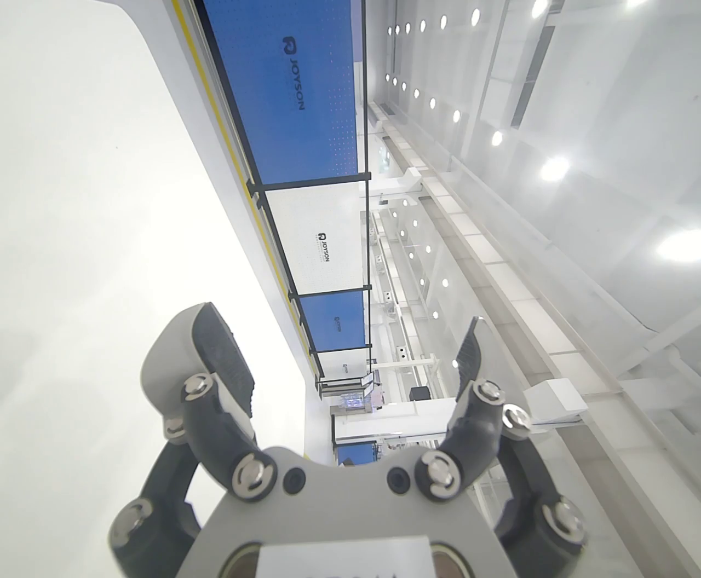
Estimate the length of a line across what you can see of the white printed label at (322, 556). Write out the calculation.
True size ≈ 3.4 cm
Opposite edges: (259, 556), (431, 556)
Apparent size = 431 - 259 = 172 px
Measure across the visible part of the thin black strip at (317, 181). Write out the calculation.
True size ≈ 85.9 cm
Opposite edges: (254, 189), (371, 175)
Apparent size = √((371 - 254)² + (189 - 175)²) = 118 px
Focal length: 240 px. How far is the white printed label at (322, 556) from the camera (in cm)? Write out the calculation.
Depth = focal length × true size / apparent size = 240 × 3.4 / 172 = 4.7 cm
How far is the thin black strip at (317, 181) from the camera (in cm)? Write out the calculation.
Depth = focal length × true size / apparent size = 240 × 85.9 / 118 = 174.7 cm
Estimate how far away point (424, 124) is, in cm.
619.2
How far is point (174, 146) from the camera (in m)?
0.292
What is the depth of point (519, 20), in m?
3.576
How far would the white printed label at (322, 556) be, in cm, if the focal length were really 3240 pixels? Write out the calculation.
Depth = focal length × true size / apparent size = 3240 × 3.4 / 172 = 64.0 cm
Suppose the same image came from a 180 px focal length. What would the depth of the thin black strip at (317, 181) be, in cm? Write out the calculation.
Depth = focal length × true size / apparent size = 180 × 85.9 / 118 = 131.0 cm
